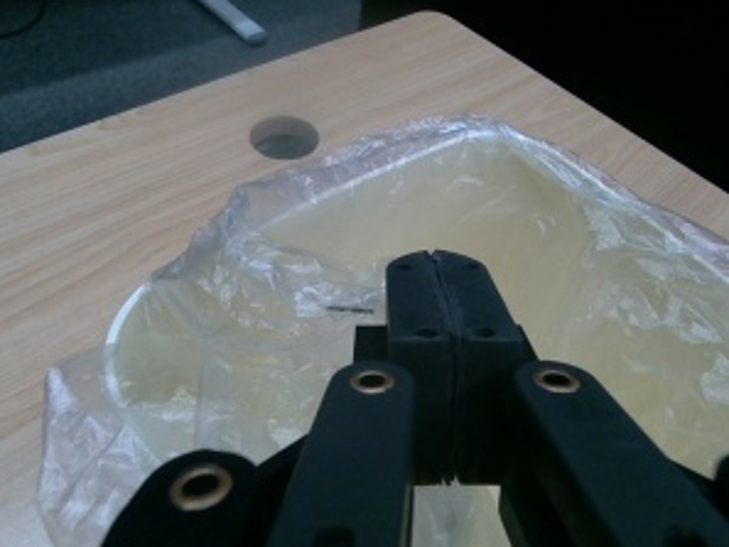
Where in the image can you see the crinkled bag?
[224,278]

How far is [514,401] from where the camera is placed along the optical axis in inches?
2.85

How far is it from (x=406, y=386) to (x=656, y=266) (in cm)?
12.3

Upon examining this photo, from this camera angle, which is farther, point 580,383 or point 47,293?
point 47,293

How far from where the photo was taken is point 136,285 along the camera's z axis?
30.0 centimetres

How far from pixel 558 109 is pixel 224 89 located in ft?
0.922

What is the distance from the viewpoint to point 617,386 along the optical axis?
17.6 cm

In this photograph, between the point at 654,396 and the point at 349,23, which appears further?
the point at 349,23

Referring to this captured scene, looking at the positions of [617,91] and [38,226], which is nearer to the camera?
[38,226]

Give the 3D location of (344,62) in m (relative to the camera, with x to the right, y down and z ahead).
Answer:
(-0.017, -0.183, 0.460)

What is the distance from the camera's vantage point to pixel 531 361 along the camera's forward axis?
76 millimetres

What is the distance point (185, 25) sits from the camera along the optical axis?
163.3cm

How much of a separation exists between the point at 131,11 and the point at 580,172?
1.842 m

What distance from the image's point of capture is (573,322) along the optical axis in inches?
7.17

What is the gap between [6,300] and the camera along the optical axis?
0.936 feet

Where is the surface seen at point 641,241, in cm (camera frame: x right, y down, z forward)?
(8.6, -1.0, 16.2)

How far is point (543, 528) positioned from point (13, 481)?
0.248 meters

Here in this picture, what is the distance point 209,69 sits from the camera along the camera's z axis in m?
1.508
